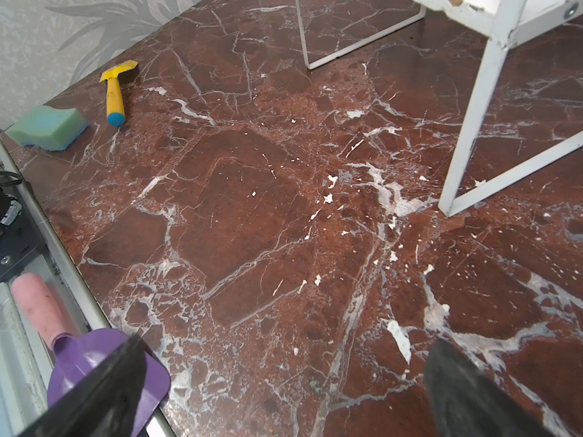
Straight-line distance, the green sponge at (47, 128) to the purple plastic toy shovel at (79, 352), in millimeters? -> 359 mm.
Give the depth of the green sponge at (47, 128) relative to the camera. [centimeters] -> 46.2 cm.
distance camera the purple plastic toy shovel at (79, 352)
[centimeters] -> 24.3 cm.
